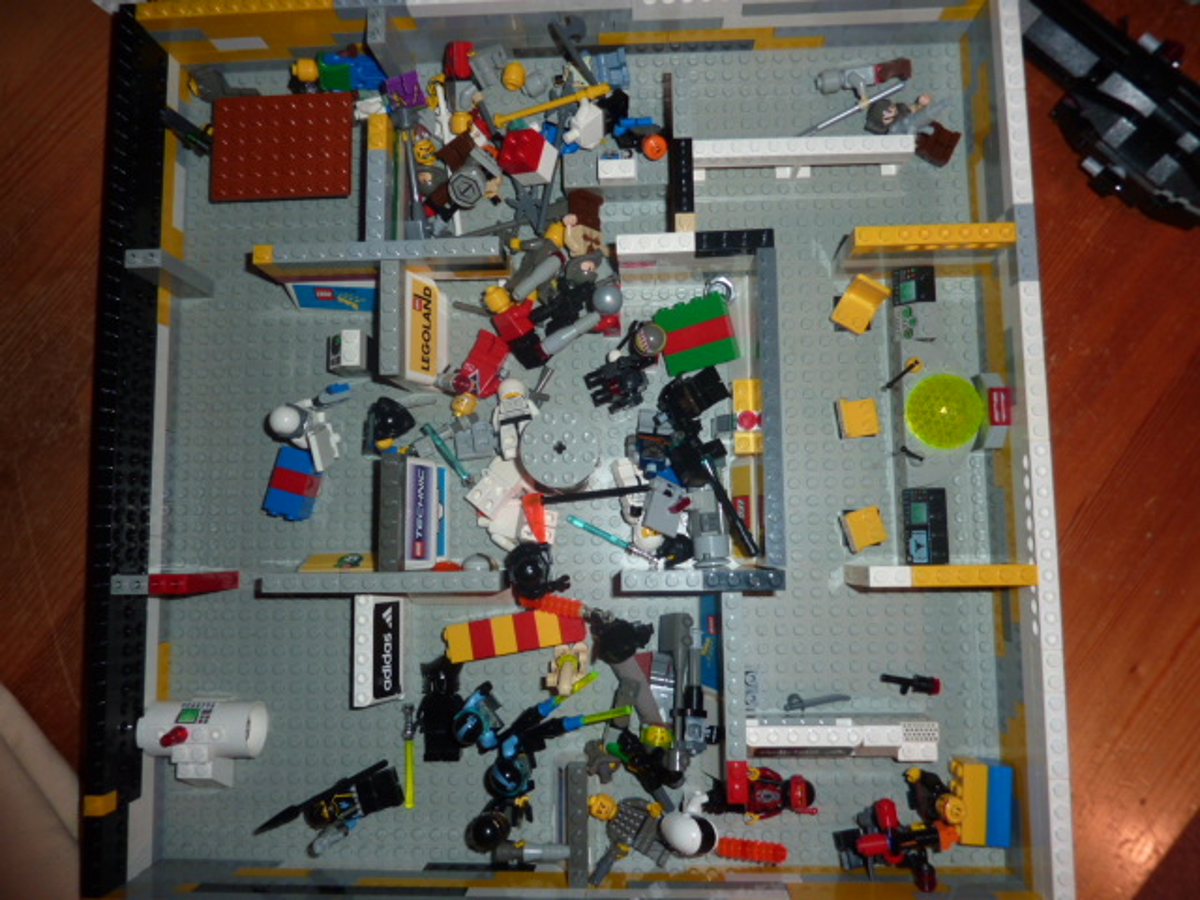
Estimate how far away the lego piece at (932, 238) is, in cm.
35.3
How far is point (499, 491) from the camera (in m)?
0.378
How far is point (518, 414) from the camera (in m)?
0.371
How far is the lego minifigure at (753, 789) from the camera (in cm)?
36.6
